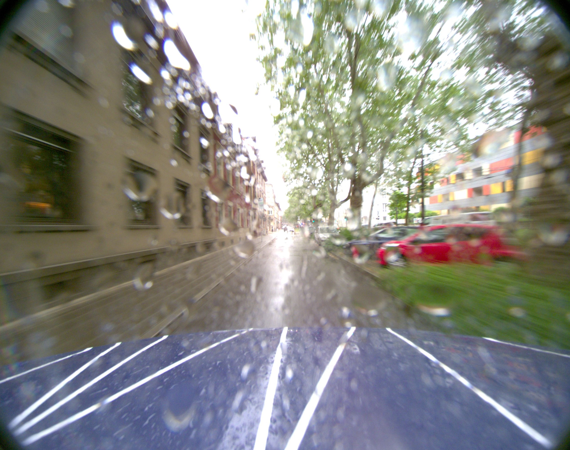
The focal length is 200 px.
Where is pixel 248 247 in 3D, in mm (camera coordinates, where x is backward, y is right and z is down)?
(-15645, -2972, 1593)

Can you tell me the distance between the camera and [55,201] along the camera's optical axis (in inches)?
163

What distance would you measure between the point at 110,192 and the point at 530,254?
880cm

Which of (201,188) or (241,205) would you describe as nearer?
(201,188)

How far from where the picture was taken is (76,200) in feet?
14.1

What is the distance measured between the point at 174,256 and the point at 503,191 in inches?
1448

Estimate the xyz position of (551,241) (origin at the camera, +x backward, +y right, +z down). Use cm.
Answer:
(-294, 391, 21)

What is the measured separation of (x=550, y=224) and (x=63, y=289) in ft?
27.9

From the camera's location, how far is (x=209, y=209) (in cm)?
1154

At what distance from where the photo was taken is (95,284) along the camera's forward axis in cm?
459

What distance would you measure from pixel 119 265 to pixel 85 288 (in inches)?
36.1

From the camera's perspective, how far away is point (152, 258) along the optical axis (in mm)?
6475

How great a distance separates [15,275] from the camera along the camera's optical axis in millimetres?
3276

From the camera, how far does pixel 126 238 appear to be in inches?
220

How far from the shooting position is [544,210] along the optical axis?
3030 millimetres

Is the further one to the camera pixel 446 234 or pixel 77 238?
pixel 446 234

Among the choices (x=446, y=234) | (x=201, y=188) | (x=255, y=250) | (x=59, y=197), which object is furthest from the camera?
(x=255, y=250)

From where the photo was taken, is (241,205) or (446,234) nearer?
(446,234)

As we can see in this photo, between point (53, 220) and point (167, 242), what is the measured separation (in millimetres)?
3366

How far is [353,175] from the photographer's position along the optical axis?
440 inches

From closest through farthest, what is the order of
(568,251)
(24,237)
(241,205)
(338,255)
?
(568,251), (24,237), (338,255), (241,205)

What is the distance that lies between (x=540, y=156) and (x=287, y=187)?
33.0 meters

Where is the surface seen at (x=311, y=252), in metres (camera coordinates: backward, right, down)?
(-11.65, 1.46, 1.44)
